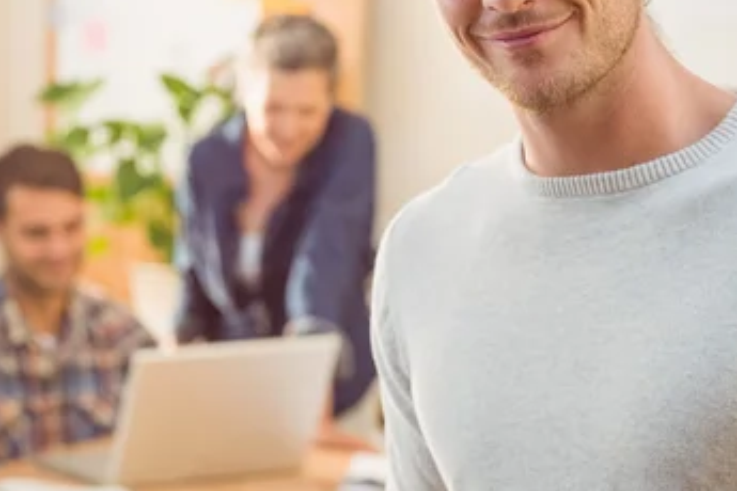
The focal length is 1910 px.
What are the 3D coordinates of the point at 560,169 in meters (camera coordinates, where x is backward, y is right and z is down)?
(-1.50, 0.15, -0.06)

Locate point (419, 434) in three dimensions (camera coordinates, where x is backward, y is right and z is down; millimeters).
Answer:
(-1658, 44, 164)

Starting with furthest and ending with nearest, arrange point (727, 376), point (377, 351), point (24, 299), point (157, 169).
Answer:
point (157, 169) → point (24, 299) → point (377, 351) → point (727, 376)

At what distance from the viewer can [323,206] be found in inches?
146

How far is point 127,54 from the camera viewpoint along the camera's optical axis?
4312 mm

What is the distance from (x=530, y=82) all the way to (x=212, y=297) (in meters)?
2.38

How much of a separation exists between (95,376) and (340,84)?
96 centimetres

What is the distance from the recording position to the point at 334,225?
3.69 meters

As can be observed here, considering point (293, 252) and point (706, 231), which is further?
point (293, 252)

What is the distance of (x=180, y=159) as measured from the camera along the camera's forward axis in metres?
4.23

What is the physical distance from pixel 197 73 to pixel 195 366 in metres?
1.42

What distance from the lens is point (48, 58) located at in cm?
438

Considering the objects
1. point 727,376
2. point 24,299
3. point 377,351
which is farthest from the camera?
point 24,299

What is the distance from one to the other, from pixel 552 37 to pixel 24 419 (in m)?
2.16

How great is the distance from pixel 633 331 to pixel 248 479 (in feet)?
5.73

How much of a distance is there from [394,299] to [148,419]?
1.38 metres

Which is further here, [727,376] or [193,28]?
[193,28]

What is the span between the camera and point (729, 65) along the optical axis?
3840mm

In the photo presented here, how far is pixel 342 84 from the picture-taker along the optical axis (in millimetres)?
4080

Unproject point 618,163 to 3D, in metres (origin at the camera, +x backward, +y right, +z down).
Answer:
(-1.46, 0.19, -0.06)

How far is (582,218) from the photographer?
4.85 feet

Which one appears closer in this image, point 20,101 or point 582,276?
point 582,276

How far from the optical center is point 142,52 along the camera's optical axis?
14.1 feet
